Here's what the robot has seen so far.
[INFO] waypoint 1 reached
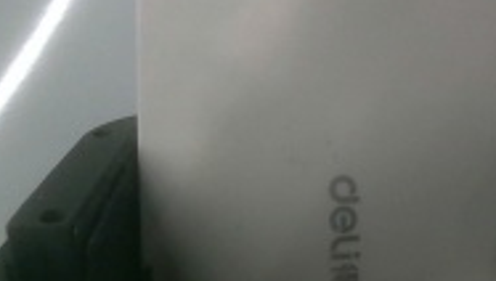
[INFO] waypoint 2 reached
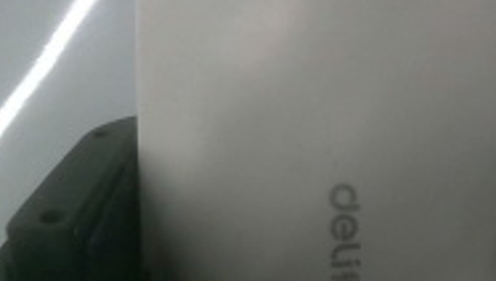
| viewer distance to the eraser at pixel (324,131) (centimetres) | 8.6 |
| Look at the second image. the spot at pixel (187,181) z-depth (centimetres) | 8.7 |
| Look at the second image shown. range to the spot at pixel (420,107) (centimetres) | 8.6 |
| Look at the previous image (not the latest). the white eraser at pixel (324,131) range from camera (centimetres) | 8.6 |
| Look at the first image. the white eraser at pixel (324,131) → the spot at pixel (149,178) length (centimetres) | 2.7 |
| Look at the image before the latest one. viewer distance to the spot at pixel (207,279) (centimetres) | 8.8 |
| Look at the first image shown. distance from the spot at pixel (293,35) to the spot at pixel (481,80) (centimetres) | 3.0 |
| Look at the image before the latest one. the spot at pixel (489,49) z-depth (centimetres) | 8.7 |
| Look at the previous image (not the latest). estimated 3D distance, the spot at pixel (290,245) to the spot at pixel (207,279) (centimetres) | 1.3 |
